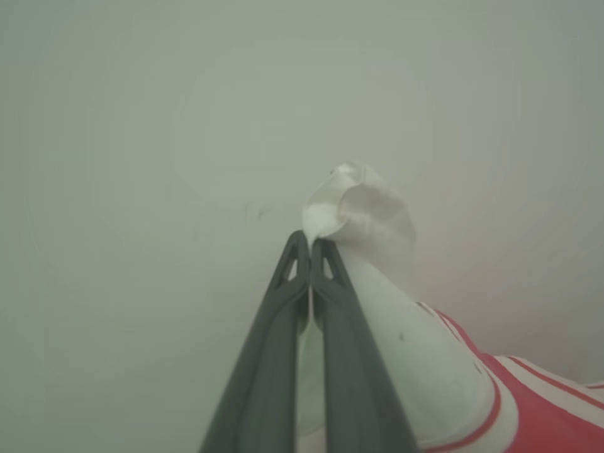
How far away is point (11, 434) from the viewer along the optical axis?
0.313 meters

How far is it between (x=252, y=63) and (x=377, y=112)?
0.100 m

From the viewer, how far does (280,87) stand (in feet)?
0.741

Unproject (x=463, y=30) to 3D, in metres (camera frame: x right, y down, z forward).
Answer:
(0.126, -0.154, 0.225)

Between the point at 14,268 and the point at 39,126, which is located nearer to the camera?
the point at 39,126

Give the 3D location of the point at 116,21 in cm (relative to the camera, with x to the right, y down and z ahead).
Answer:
(-12.8, -14.2, 21.0)

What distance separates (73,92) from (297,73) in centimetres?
16.0

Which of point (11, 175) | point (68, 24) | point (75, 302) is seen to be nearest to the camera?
point (68, 24)

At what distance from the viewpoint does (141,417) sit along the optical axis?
13.01 inches

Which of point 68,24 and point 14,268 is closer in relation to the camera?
point 68,24

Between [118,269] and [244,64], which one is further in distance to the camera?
[118,269]

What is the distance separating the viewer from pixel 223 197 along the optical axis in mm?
247

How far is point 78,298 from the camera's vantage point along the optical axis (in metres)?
0.266

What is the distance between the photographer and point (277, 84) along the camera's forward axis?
22.5 cm

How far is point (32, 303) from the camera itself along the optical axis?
0.266m

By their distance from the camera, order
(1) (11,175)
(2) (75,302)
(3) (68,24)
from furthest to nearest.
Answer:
(2) (75,302) > (1) (11,175) > (3) (68,24)

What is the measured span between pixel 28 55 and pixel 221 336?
259mm

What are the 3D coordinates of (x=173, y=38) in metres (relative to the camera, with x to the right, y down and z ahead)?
(-0.090, -0.131, 0.213)

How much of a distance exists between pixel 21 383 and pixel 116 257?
0.553 ft

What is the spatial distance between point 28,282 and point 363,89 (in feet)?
1.022

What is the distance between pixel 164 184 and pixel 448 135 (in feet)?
0.759

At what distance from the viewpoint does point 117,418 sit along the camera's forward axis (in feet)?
1.074

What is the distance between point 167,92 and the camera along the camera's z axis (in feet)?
0.732
